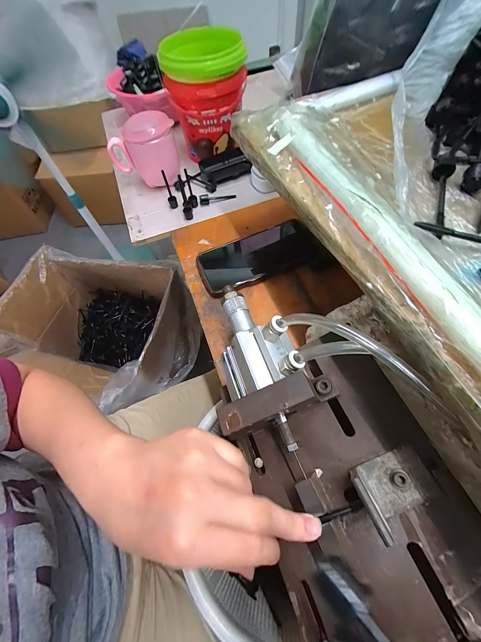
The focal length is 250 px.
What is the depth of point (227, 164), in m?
0.456
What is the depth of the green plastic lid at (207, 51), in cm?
39.7
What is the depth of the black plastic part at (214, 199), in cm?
44.4
